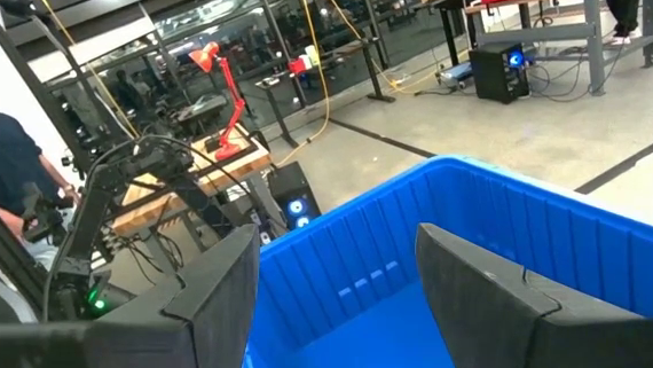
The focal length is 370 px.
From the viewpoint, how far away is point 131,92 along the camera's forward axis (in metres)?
4.69

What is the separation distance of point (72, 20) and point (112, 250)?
4.17m

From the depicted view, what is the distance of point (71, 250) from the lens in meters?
0.56

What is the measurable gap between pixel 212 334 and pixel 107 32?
5716mm

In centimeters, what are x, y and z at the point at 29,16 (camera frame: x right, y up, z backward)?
(-160.2, 90.0, -190.0)

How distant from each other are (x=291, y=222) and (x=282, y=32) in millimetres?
3475

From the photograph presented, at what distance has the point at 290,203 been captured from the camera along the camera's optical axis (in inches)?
87.97

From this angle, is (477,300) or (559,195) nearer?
(477,300)

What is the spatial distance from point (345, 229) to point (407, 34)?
5412 mm

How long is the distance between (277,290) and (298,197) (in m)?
1.63

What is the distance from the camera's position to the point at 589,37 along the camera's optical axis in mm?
2855

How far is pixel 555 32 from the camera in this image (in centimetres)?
307.6

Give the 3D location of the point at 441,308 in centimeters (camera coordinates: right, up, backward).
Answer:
(2.8, -3.1, -9.4)

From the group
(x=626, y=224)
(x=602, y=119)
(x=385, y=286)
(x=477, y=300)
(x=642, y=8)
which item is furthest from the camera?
(x=642, y=8)

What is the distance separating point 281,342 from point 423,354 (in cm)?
22.7

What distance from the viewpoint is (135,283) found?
6.707 ft

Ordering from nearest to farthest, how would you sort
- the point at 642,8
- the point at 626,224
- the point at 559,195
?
the point at 626,224, the point at 559,195, the point at 642,8

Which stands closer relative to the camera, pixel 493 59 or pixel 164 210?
pixel 164 210

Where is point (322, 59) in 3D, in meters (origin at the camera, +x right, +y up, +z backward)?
(-0.057, 1.618, -4.797)

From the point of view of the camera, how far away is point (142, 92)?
4684mm

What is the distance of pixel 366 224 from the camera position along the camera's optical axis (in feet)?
2.09

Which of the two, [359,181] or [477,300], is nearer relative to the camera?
[477,300]

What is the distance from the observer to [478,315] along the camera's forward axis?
79 millimetres
